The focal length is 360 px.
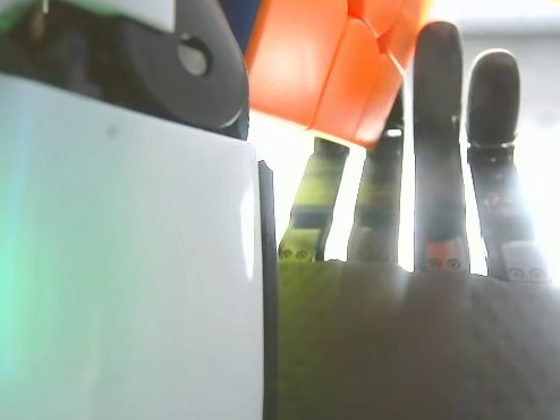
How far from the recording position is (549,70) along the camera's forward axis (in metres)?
0.272

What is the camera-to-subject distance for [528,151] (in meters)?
0.284

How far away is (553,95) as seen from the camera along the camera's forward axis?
0.889 feet

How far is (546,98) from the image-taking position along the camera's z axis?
0.274 m

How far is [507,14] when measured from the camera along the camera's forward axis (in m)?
0.266

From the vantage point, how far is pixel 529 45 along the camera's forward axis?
0.915 ft

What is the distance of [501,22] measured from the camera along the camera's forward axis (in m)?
0.278

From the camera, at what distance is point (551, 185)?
0.905 feet

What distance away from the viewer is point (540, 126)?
27.9 cm
